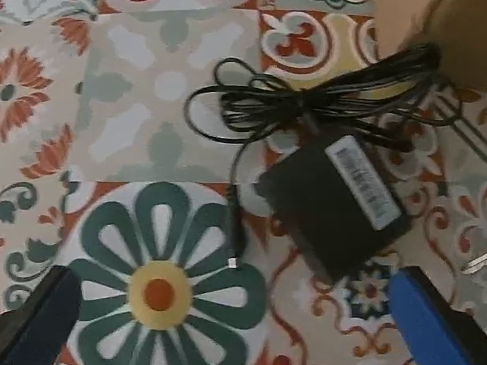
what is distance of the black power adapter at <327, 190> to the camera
I'd say 148 millimetres.
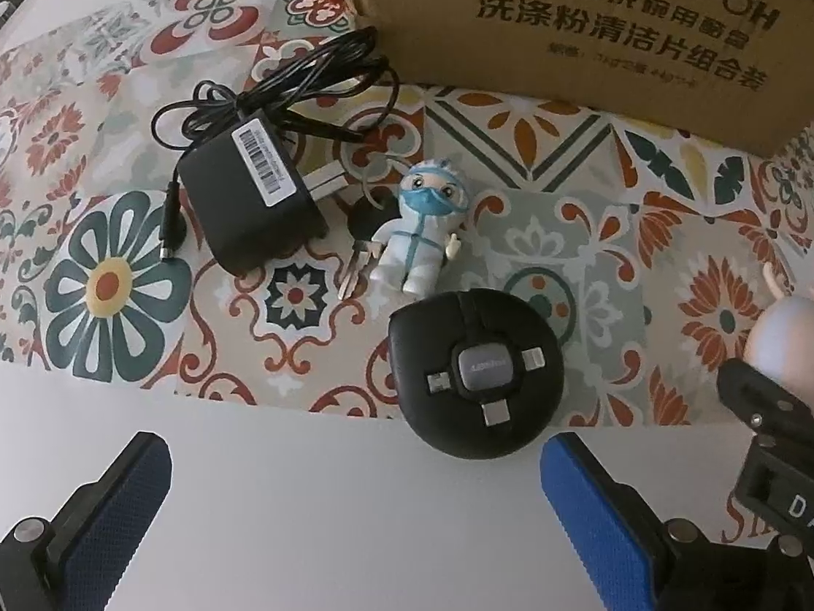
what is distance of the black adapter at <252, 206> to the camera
I'd say 153 millimetres.
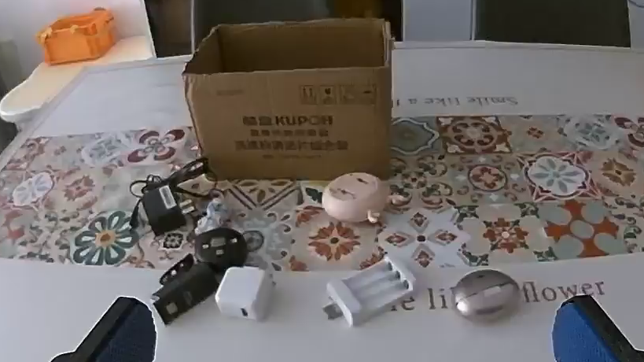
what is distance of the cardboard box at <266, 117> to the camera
I'd say 538 millimetres.
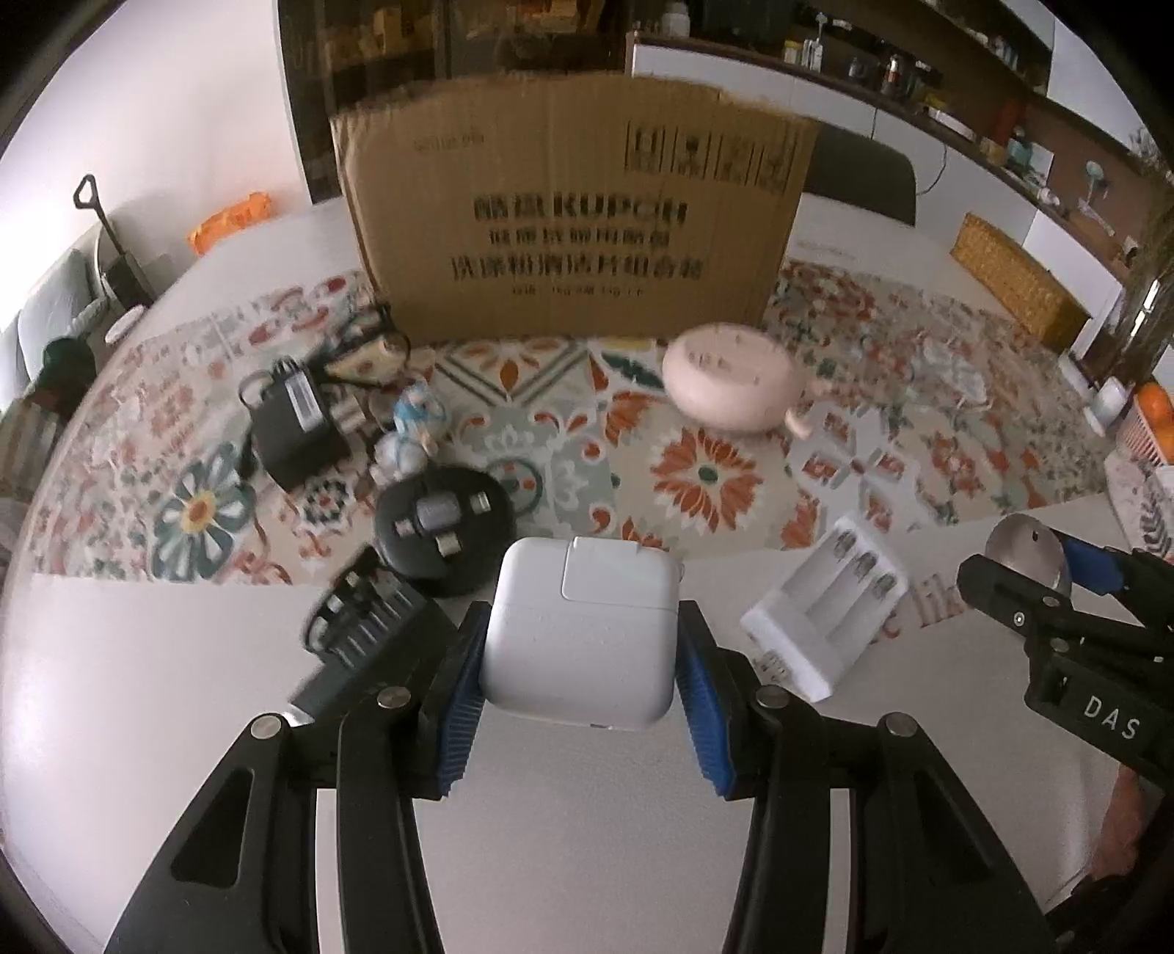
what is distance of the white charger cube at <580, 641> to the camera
I'd say 91 millimetres.
